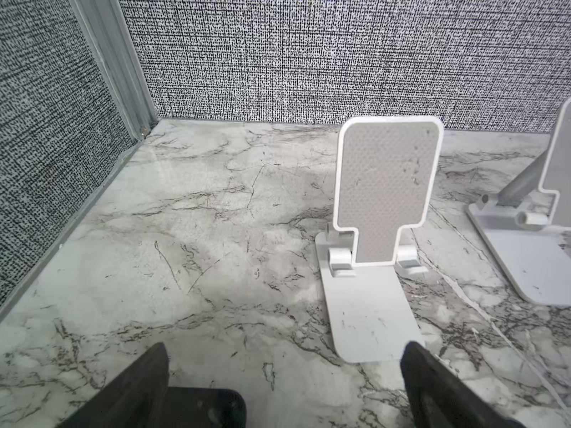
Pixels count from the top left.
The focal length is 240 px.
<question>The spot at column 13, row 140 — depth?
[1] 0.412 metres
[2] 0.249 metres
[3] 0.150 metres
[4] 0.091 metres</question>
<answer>2</answer>
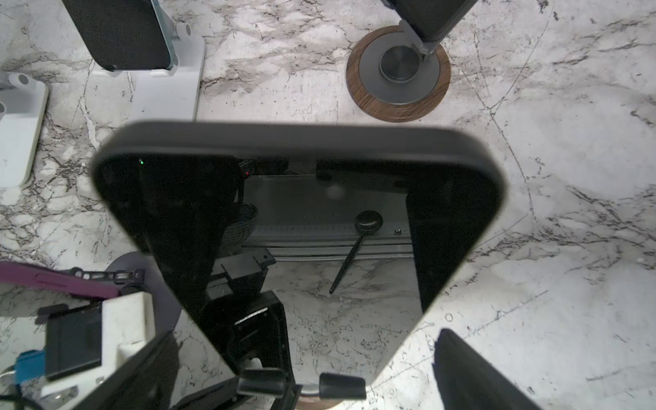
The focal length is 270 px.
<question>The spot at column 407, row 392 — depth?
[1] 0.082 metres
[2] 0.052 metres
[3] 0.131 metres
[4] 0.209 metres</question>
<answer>4</answer>
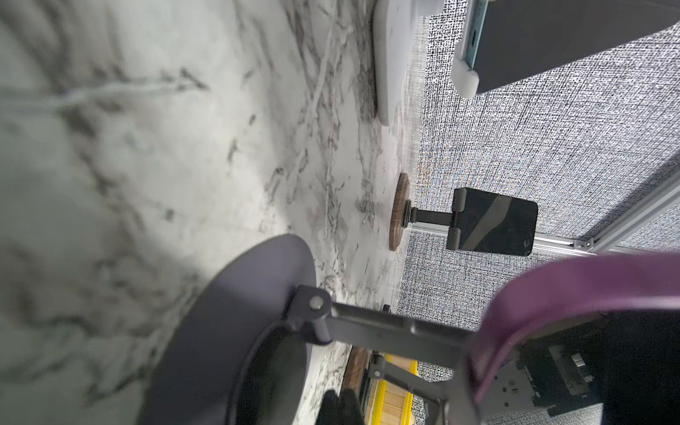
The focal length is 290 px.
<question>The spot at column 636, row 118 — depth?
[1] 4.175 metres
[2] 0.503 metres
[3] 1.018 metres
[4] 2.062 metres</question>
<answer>2</answer>
